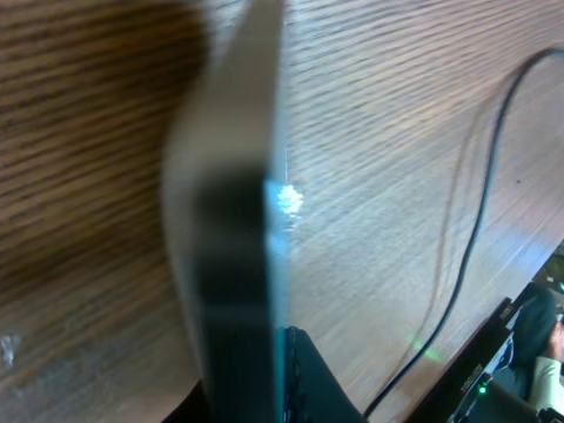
Report the depth value at pixel [444, 76]. Measure in m. Round it. Answer in a sentence.
Pixel [444, 76] lies at roughly 0.16 metres from the camera.
Report the depth value at pixel [310, 135]. Measure in m. Round it. Answer in a sentence.
Pixel [310, 135] lies at roughly 0.12 metres from the camera.
Report the depth value at pixel [192, 300]. Measure in m. Round it. Answer in a sentence.
Pixel [192, 300] lies at roughly 0.11 metres from the camera.
Report the depth value at pixel [195, 163]. Measure in m. Round it. Answer in a sentence.
Pixel [195, 163] lies at roughly 0.09 metres from the camera.
Report the depth value at pixel [287, 257]. Measure in m. Round it. Answer in a sentence.
Pixel [287, 257] lies at roughly 0.14 metres from the camera.
